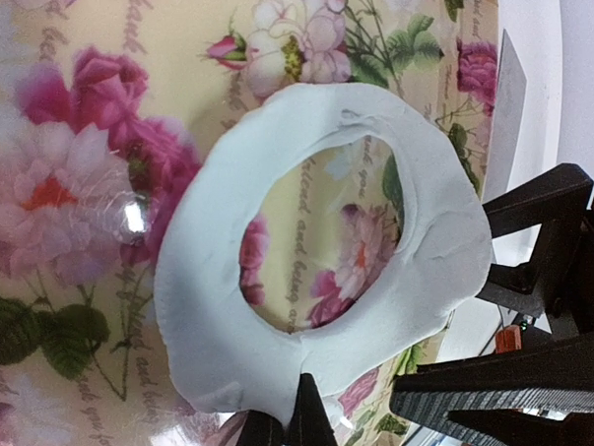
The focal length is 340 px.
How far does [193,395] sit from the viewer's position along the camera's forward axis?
0.076 metres

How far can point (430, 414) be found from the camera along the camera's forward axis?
0.248 feet

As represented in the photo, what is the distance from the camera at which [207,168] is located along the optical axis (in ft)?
0.209

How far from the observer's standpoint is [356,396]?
5.54 inches

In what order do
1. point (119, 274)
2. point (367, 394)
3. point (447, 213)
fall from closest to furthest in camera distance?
point (119, 274)
point (447, 213)
point (367, 394)

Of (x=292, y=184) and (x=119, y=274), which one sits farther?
(x=292, y=184)

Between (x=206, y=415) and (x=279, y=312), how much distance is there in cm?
3.9

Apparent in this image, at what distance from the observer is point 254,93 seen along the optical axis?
68 millimetres

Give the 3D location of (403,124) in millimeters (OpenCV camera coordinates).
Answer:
(31, -29, 92)

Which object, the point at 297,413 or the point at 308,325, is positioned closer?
the point at 297,413

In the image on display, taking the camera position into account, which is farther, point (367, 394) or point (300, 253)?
point (367, 394)

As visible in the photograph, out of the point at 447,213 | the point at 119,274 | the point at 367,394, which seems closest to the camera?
the point at 119,274

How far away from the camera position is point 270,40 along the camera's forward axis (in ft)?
0.220

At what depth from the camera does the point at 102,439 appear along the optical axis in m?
0.064

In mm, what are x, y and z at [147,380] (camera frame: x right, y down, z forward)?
(-36, 38, 70)

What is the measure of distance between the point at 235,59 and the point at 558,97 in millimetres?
473

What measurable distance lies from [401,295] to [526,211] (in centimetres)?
5.4

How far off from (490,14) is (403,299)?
0.432ft

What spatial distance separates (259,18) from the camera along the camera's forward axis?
64mm

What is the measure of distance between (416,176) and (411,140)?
0.040ft

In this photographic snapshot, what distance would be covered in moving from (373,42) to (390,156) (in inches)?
1.44

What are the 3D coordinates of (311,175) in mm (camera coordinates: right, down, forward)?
(4, -12, 85)

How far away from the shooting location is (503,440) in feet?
0.229
